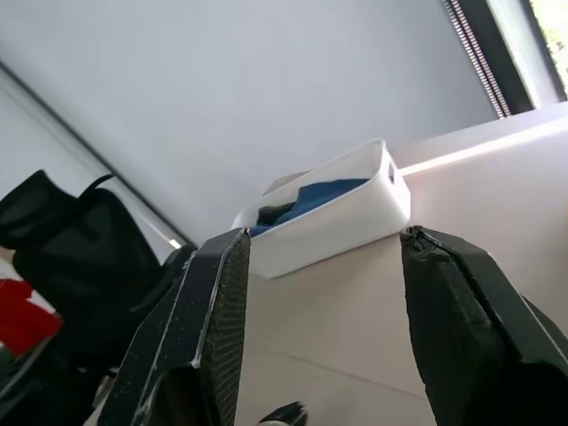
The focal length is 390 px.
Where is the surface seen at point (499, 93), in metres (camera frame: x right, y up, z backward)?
(0.398, 0.222, -0.707)

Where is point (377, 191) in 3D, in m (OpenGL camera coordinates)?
(0.104, 0.023, -0.430)

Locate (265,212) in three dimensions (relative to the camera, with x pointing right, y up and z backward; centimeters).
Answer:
(-2.9, 0.1, -60.7)

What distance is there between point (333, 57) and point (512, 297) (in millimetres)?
863

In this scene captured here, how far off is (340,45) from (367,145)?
0.437 metres

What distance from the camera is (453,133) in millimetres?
620

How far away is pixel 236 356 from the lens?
75 mm

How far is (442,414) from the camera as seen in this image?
73mm

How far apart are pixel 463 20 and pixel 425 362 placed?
2.423 ft

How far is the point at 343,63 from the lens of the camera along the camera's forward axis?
0.849 m

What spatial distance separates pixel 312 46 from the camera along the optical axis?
0.843 m

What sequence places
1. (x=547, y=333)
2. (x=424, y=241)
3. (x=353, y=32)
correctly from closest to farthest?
(x=547, y=333)
(x=424, y=241)
(x=353, y=32)

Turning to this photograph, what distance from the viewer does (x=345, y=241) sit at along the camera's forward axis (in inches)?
19.46

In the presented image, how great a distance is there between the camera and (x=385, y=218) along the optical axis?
458mm

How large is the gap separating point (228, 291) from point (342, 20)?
0.857 meters

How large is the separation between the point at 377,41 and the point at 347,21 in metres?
0.076

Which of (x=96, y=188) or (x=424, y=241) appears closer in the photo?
(x=424, y=241)

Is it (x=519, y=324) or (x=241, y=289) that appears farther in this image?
(x=241, y=289)

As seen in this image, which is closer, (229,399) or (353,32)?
(229,399)

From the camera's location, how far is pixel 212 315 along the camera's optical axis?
6.3cm

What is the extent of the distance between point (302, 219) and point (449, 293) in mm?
401

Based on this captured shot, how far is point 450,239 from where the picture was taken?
8.3 centimetres

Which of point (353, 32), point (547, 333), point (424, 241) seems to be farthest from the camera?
point (353, 32)
